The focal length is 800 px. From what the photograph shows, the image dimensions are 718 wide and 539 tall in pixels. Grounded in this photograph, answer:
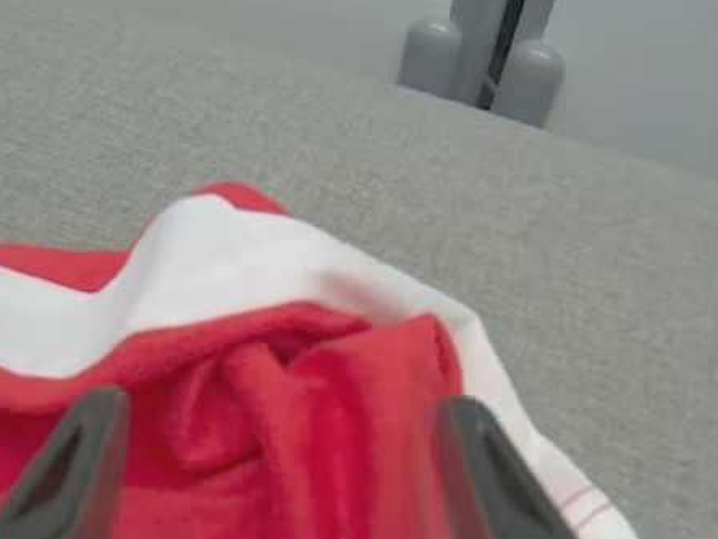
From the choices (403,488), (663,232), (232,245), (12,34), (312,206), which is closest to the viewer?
(403,488)

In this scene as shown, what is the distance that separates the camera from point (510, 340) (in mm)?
214

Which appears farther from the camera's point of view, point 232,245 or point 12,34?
point 12,34

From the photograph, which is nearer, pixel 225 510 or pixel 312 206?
pixel 225 510

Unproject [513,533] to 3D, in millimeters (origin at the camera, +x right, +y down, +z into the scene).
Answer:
(16, 27, 81)

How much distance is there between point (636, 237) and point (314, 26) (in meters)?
0.395

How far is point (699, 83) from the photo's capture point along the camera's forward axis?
53.6 centimetres

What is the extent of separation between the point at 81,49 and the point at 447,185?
0.482ft

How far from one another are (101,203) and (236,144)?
0.172 feet

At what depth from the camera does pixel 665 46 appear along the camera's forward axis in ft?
1.738

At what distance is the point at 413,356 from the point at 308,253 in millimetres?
26

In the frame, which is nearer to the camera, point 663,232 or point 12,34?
point 663,232

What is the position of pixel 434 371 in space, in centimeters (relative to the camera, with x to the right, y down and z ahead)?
(1.2, 1.7, 13.0)

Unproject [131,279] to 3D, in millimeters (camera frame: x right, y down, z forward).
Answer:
(-42, 2, 143)

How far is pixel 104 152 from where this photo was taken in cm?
24.7

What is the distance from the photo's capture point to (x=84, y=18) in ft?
1.060

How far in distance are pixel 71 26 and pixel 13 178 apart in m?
0.106

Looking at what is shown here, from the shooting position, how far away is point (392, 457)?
116 millimetres

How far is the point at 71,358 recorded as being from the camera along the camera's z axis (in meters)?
0.137

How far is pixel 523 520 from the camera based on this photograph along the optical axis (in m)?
0.083

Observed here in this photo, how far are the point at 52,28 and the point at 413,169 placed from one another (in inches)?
6.15

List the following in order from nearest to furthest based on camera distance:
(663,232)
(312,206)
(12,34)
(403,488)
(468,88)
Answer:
1. (403,488)
2. (312,206)
3. (663,232)
4. (12,34)
5. (468,88)

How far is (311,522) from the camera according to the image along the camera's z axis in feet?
0.375
